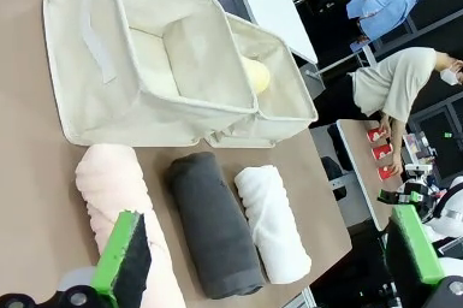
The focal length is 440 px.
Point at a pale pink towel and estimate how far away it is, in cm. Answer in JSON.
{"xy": [110, 175], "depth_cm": 44.0}
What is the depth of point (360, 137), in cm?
231.8
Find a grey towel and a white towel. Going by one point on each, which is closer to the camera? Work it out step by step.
Grey towel: at (217, 230), depth ≈ 56.4 cm
White towel: at (285, 259), depth ≈ 69.8 cm
Depths: 56.4 < 69.8
Closer to the camera: grey towel
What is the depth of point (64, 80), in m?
0.499
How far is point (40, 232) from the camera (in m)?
0.392
